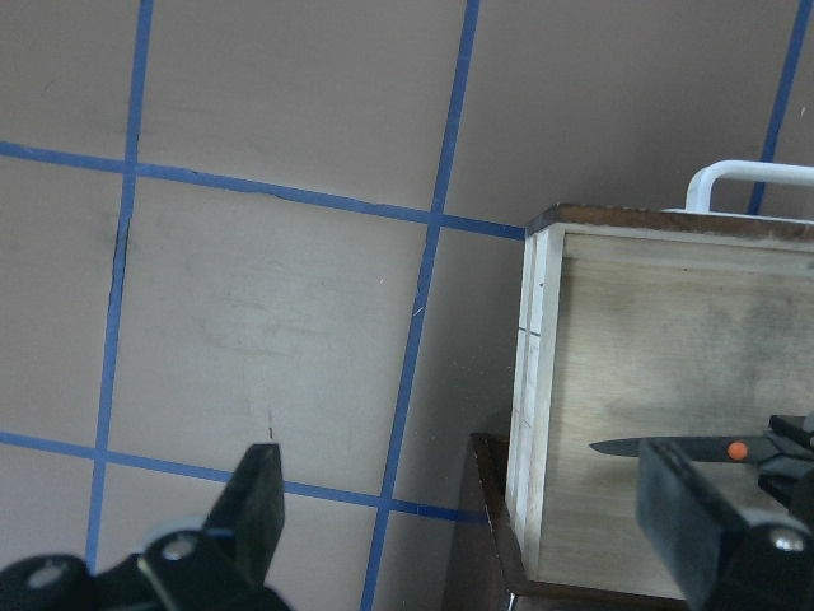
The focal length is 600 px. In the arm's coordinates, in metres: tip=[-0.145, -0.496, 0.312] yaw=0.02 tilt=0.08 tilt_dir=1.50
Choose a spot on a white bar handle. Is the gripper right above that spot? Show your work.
White bar handle: pixel (739, 171)
Going straight down, the gripper lands at: (438, 301)
Error right in the image ≈ 0.179 m
Error up in the image ≈ 0.087 m
Image right, in the arm's axes = (cos(yaw), sin(yaw)) = (cos(0.02), sin(0.02)) = (1.000, 0.020)
Image up, in the arm's axes = (-sin(yaw), cos(yaw)) = (-0.020, 1.000)
Move = error right × image right + error up × image up = 0.179 × (1.000, 0.020) + 0.087 × (-0.020, 1.000) = (0.177, 0.091) m
Target = tip + move = (-0.145, -0.496) + (0.177, 0.091) = (0.032, -0.405) m
Length of the move = √(0.177² + 0.091²) = 0.199 m
Lined up (within 0.02 m)? 0.199 ≥ 0.02, so no
